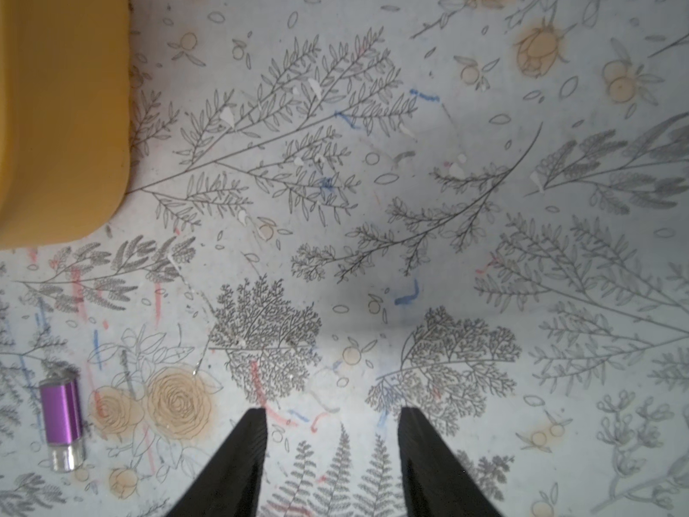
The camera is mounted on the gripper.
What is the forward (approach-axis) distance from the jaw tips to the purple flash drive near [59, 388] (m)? 0.047
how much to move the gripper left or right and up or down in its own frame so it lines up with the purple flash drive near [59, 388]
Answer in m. 0.149 to the left / 0.042 down
